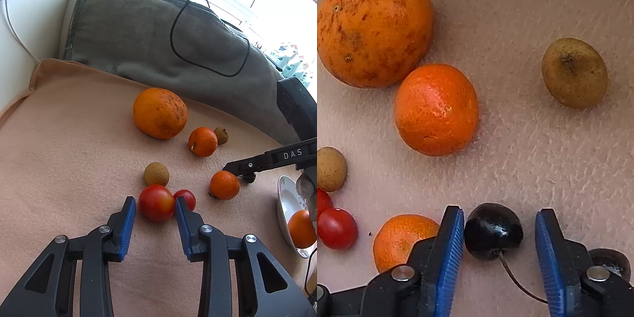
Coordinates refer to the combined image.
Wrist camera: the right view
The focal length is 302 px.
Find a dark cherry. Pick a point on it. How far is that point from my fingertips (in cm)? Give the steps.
Where the fingertips would meet: pixel (498, 223), depth ≈ 12.9 cm
Dark cherry: pixel (494, 238), depth ≈ 11.5 cm
Ahead = object depth - fingertip depth = 11.5 - 12.9 = -1.4 cm
Right of the fingertips ≈ -0.2 cm
Down from the fingertips ≈ 0.2 cm
Total distance = √(ahead² + right² + down²) = √((-1.4)² + (-0.2)² + 0.2²) = 1.4 cm
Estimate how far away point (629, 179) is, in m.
0.116
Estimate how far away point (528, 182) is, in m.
0.131
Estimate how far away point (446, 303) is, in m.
0.077
